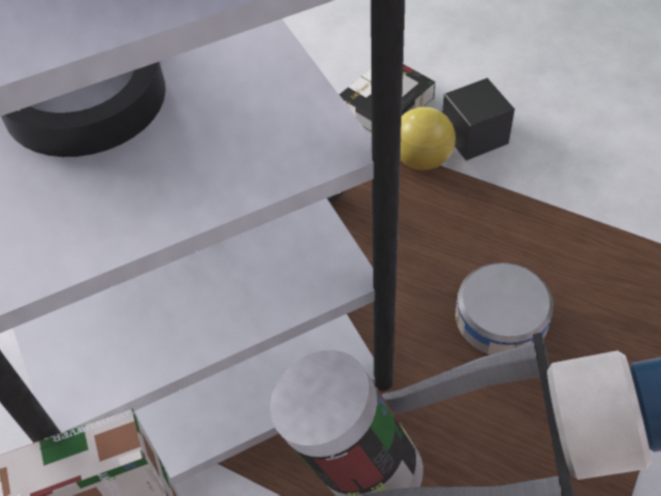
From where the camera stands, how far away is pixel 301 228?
0.644 metres

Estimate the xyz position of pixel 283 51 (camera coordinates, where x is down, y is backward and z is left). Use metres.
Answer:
(-0.132, -0.559, 0.032)

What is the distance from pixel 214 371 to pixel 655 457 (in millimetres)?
373

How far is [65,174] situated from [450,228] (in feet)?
1.415

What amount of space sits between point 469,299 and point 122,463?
35.1 centimetres

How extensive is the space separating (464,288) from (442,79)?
0.318 m

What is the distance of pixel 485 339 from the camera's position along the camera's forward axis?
721 millimetres

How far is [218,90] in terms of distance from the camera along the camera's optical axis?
53.9cm

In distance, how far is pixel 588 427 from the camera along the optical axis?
468mm

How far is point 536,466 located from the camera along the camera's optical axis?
26.72 inches

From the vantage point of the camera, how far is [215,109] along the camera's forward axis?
1.735 feet

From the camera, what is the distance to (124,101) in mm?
501

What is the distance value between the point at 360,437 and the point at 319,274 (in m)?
0.171

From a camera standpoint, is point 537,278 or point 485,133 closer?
point 537,278

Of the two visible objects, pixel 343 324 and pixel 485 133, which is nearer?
pixel 343 324

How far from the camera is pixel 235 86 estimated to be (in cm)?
54.1

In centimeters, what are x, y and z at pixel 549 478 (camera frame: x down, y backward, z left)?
(13.3, -47.4, -12.6)

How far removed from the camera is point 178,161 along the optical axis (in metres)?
0.503

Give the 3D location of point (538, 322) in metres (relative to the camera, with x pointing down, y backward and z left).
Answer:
(0.065, -0.719, -0.182)

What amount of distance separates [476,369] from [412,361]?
20.8 cm
